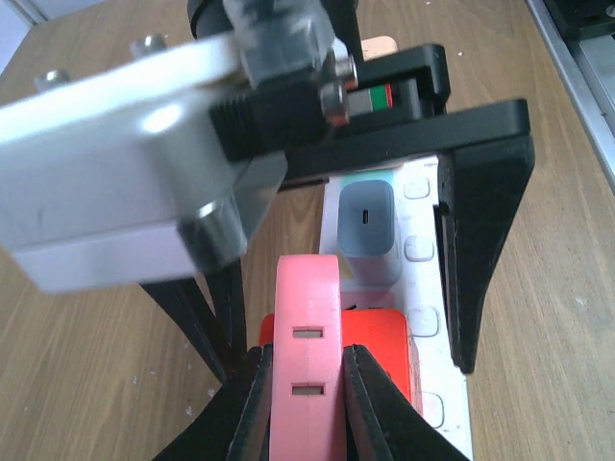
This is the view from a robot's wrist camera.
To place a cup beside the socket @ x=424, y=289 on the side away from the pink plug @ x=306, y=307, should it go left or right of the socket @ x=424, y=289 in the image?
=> right
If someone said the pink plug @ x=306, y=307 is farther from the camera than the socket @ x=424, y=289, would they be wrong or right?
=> wrong
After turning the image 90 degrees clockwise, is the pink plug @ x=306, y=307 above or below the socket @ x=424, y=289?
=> above
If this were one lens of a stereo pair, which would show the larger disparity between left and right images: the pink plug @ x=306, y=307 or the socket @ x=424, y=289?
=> the pink plug
